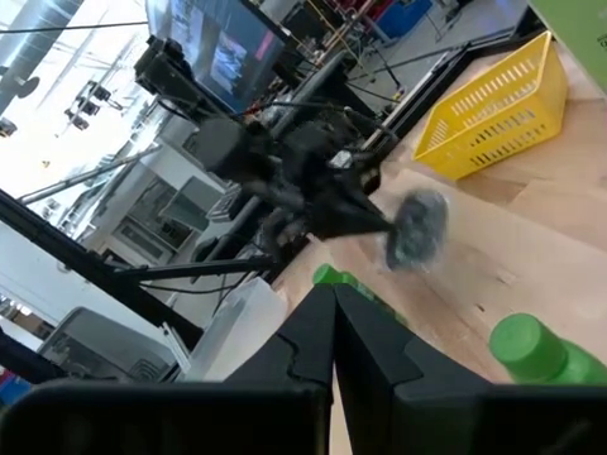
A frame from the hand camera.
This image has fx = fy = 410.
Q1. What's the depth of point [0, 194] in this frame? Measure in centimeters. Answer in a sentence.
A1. The camera sees point [0, 194] at a depth of 67.3 cm.

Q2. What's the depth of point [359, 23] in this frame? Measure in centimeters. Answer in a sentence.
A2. The camera sees point [359, 23] at a depth of 491.1 cm.

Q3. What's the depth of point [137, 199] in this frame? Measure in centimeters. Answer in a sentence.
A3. The camera sees point [137, 199] at a depth of 419.9 cm.

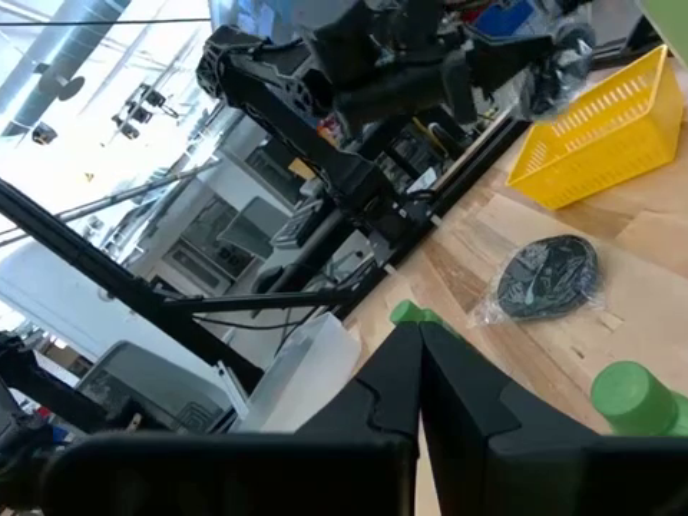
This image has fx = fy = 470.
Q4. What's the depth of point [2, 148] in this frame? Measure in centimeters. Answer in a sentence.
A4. The camera sees point [2, 148] at a depth of 358.2 cm.

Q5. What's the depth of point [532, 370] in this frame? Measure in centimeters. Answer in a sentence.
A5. The camera sees point [532, 370] at a depth of 33.8 cm.

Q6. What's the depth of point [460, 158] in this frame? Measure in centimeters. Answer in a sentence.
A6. The camera sees point [460, 158] at a depth of 81.6 cm.

